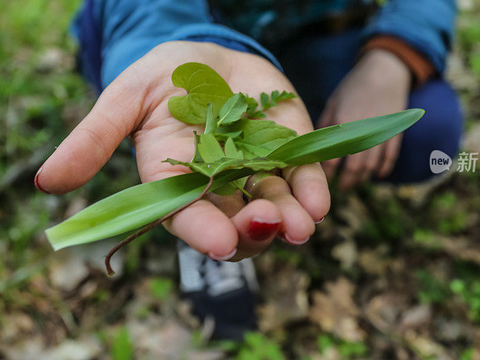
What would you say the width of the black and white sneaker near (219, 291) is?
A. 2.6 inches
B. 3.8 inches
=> B
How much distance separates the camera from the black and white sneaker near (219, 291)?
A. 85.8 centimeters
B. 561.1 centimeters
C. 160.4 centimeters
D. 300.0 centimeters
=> A
